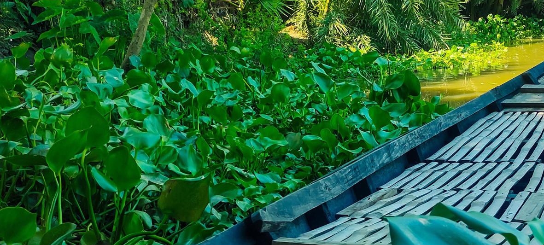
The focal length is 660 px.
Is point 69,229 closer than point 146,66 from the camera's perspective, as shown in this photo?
Yes

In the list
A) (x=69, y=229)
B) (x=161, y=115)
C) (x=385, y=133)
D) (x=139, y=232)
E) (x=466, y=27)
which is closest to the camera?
(x=69, y=229)

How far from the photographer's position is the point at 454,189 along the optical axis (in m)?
2.62

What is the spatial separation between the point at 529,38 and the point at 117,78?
525 inches

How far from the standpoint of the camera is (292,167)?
12.7 ft

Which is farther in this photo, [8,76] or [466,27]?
[466,27]

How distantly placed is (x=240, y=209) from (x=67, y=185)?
0.76 meters

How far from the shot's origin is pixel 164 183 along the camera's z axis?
2458mm

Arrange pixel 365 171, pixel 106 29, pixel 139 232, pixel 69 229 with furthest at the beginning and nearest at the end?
1. pixel 106 29
2. pixel 365 171
3. pixel 139 232
4. pixel 69 229

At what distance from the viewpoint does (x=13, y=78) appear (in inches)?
123

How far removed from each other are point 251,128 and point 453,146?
4.45 feet

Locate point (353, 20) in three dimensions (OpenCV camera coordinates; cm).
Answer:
(136, -170, 1088)

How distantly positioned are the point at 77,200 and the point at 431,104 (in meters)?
2.95

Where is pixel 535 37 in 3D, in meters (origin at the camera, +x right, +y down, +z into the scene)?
(6.29, -2.04, 15.17)

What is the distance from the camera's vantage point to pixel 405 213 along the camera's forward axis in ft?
7.44

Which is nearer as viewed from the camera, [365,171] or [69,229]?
[69,229]

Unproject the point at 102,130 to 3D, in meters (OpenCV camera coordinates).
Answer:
(-0.55, 0.03, 2.26)

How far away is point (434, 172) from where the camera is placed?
3012 millimetres

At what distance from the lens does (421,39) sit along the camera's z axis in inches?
443

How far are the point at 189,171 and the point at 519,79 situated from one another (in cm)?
337

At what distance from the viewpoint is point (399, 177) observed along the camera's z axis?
118 inches

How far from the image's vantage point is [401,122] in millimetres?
4388

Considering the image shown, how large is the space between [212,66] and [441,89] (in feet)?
13.8
